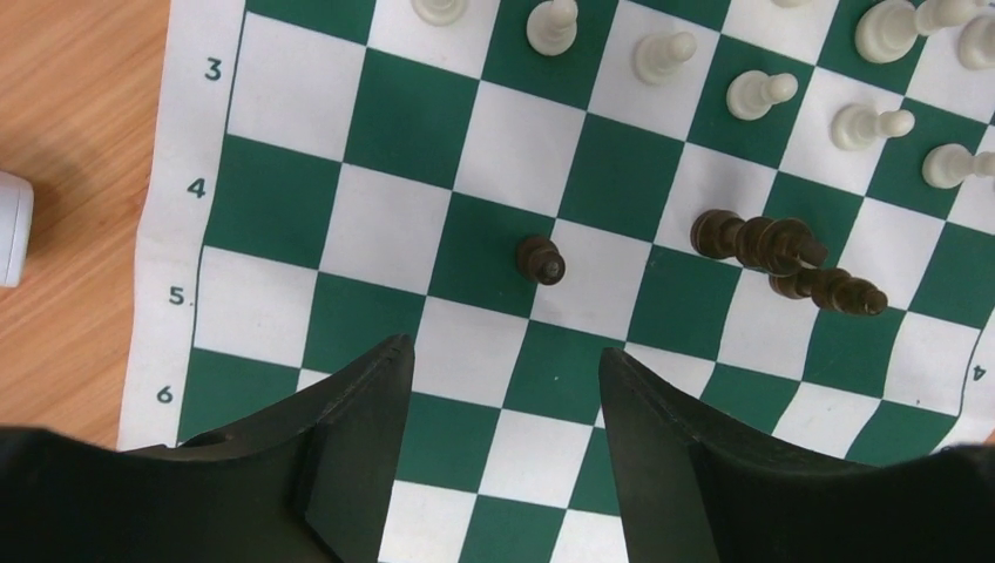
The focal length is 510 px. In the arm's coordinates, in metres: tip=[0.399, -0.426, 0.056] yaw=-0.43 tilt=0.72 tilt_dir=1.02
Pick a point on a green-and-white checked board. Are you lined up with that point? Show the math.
Green-and-white checked board: at (381, 143)
Going straight down, the gripper lands at: (495, 322)
Error right in the image ≈ -0.038 m
Error up in the image ≈ 0.062 m
Image right, in the arm's axes = (cos(yaw), sin(yaw)) = (cos(-0.43), sin(-0.43)) = (0.909, -0.417)
Image up, in the arm's axes = (-sin(yaw), cos(yaw)) = (0.417, 0.909)
Move = error right * image right + error up * image up = -0.038 * (0.909, -0.417) + 0.062 * (0.417, 0.909) = (-0.009, 0.072) m
New position = tip + move = (0.399, -0.426) + (-0.009, 0.072) = (0.390, -0.354) m
Length of the move = sqrt((-0.009)^2 + 0.072^2) = 0.073 m
Lined up (within 0.02 m)? 0.073 >= 0.02, so no
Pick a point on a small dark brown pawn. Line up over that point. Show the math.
Small dark brown pawn: at (540, 263)
Going straight down, the gripper lands at: (495, 322)
Error right in the image ≈ 0.012 m
Error up in the image ≈ 0.024 m
Image right, in the arm's axes = (cos(yaw), sin(yaw)) = (cos(-0.43), sin(-0.43)) = (0.909, -0.417)
Image up, in the arm's axes = (-sin(yaw), cos(yaw)) = (0.417, 0.909)
Move = error right * image right + error up * image up = 0.012 * (0.909, -0.417) + 0.024 * (0.417, 0.909) = (0.021, 0.017) m
New position = tip + move = (0.399, -0.426) + (0.021, 0.017) = (0.420, -0.409) m
Length of the move = sqrt(0.021^2 + 0.017^2) = 0.027 m
Lined up before the move (within 0.02 m)? 0.027 >= 0.02, so no
